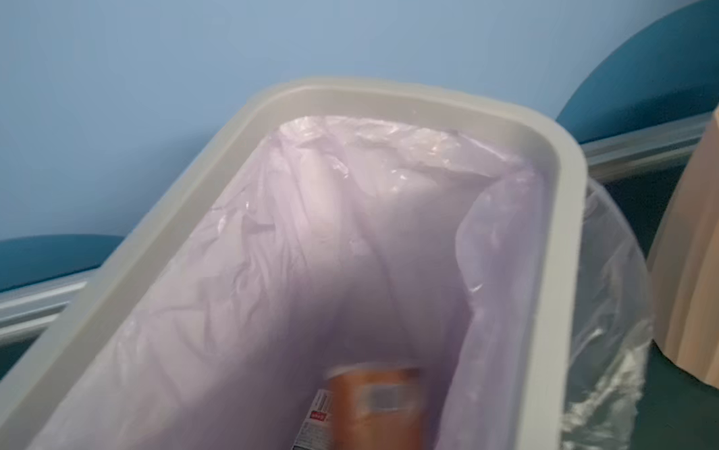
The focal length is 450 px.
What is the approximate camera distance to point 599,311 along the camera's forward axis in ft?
0.426

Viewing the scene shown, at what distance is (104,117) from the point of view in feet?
1.047

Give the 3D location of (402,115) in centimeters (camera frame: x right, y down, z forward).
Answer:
(1.7, -3.9, 18.9)

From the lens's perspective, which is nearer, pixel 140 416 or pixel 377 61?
pixel 140 416

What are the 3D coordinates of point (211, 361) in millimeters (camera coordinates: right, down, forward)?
(-58, 50, 170)

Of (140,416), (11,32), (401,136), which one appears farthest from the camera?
(11,32)

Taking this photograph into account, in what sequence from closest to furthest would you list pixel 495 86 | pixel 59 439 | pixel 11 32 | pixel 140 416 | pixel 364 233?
pixel 59 439
pixel 140 416
pixel 364 233
pixel 11 32
pixel 495 86

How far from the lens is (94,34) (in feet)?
0.944

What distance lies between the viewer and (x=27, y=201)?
338mm

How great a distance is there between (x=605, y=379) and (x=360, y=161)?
123 millimetres

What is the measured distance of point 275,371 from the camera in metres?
0.236

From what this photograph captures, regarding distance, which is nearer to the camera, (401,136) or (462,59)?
(401,136)

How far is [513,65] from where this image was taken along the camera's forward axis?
396 millimetres

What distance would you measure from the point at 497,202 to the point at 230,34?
0.724ft

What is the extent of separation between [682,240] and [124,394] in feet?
1.274

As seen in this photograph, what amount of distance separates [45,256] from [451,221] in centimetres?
34.7

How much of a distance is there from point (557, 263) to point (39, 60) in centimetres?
31.5

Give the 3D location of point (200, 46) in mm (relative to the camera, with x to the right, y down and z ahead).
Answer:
(-106, -107, 311)

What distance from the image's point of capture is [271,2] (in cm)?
30.9

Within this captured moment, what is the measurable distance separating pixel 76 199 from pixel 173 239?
26.0cm

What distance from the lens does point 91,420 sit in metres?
0.119

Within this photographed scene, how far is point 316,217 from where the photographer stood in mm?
222
